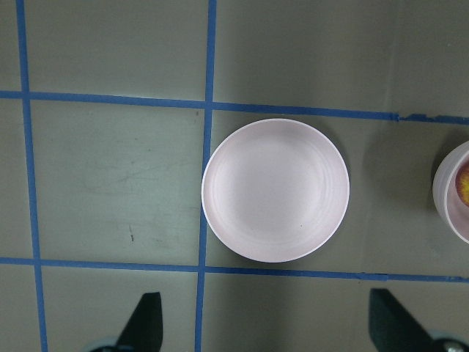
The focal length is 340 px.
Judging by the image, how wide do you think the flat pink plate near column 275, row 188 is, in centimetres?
19.9 cm.
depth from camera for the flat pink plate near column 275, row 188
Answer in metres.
0.476 m.
